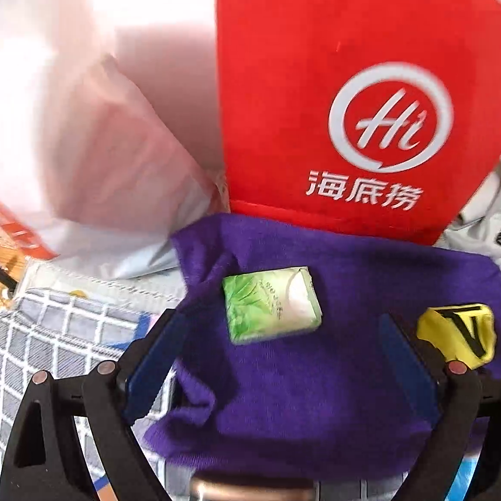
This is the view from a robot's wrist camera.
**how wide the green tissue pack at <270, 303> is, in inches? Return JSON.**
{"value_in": 2.9}

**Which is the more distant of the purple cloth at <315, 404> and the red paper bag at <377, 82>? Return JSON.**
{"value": "purple cloth"}

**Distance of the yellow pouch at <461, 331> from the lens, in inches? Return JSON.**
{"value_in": 8.3}

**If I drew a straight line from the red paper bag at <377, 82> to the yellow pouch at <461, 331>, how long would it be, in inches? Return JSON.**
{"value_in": 9.3}

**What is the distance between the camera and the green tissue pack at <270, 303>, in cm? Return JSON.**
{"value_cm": 20.9}

